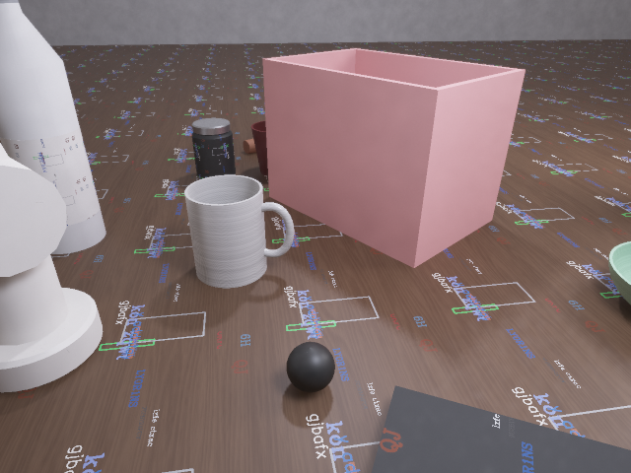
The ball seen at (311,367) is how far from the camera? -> Close to 0.372 m.
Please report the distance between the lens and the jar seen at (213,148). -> Maybe 0.779 m.
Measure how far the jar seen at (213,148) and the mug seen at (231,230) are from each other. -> approx 0.331 m
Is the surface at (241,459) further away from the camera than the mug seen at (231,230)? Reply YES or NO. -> NO.
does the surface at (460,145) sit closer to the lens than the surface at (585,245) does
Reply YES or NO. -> YES.
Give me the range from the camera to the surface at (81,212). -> It's 0.586 m away.
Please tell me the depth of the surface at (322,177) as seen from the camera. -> It's about 0.643 m away.
